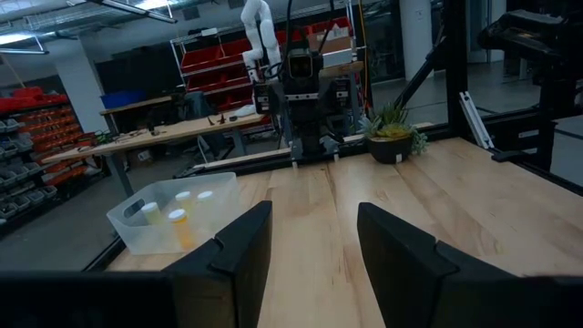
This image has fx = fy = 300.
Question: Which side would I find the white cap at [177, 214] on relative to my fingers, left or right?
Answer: Left

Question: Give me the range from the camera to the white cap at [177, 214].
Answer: 0.464 meters

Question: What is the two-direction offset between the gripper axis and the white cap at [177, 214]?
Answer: 0.195 meters left and 0.173 meters down

